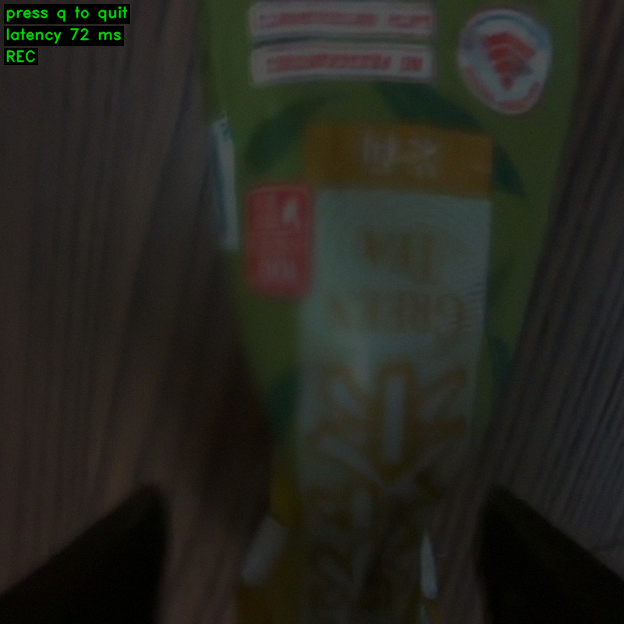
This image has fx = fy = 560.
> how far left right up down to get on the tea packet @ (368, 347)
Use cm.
right 0.7cm, then up 3.5cm
